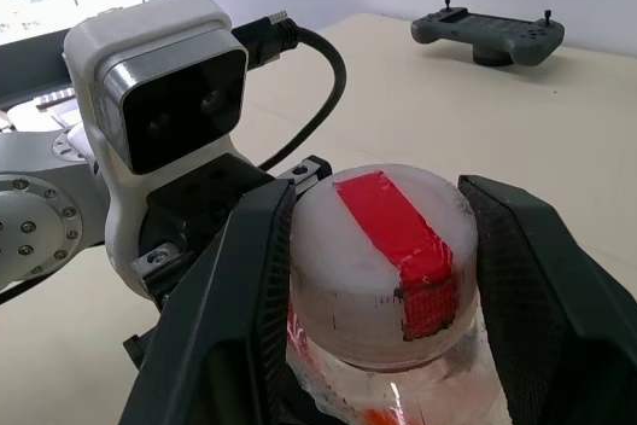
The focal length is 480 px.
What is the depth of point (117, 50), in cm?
13.2
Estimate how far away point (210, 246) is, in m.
0.075
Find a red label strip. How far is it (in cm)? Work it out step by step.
Pixel: (396, 227)
Edge pixels: (371, 172), (443, 328)
Span in pixels = √((443 − 371)² + (328 − 172)²) = 172 px
Actual span ≈ 3.2 cm
Depth = focal length × actual span / span in pixels = 480 × 3.2 / 172 = 8.9 cm
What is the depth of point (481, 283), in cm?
8.5
